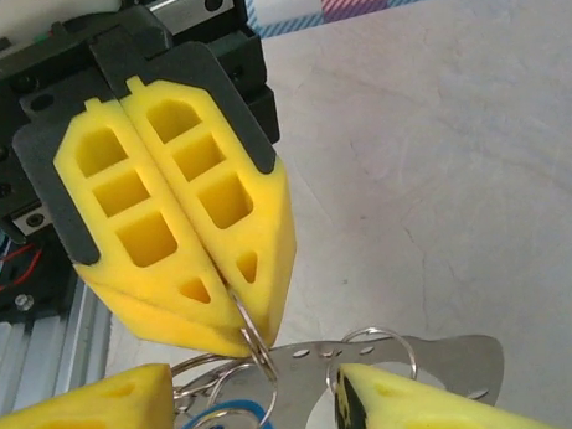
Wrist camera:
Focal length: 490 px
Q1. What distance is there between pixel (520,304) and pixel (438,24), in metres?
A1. around 0.362 m

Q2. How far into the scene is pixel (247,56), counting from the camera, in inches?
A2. around 6.1 in

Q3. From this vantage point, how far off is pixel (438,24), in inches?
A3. around 21.9 in

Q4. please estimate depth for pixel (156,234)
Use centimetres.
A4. around 10.5 cm

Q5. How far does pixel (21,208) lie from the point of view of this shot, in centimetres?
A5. around 14.5 cm

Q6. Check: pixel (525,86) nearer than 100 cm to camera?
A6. yes

